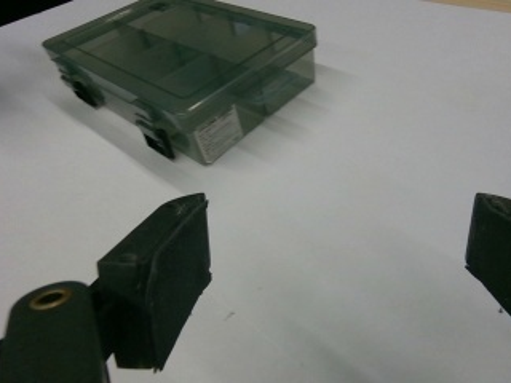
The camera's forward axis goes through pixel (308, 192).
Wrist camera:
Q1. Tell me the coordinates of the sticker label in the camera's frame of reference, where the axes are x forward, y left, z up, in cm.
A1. (23.2, 5.9, 3.9)

